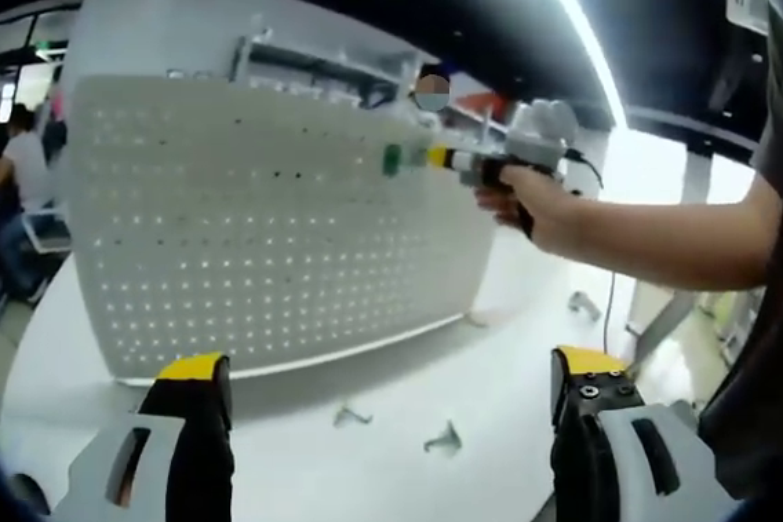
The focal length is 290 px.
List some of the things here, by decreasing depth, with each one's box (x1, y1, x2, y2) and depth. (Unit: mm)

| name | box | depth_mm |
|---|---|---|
| metal shelf | [248, 43, 403, 95] | 2626 |
| white perforated board | [68, 77, 494, 379] | 313 |

